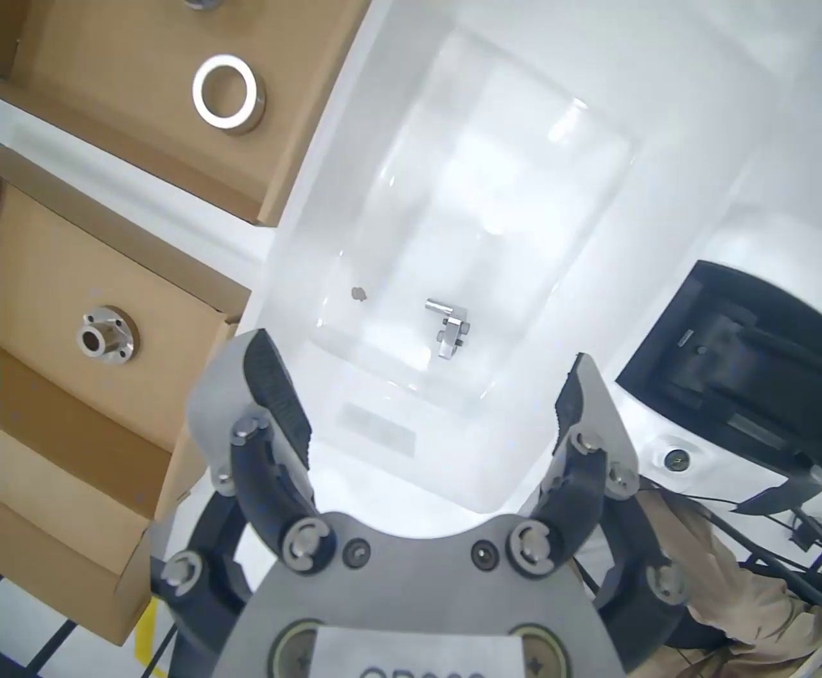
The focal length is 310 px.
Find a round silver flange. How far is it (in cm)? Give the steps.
Location: (106, 335)
Opposite edges: (82, 324), (138, 347)
Size in the image = √((138 − 82)² + (347 − 324)²) = 61 px
Real size ≈ 4.8 cm
Depth = focal length × real size ÷ size in the image = 310 × 4.8 ÷ 61 = 24.4 cm
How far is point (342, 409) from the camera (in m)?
0.29
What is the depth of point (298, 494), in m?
0.08
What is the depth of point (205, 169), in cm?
23.1
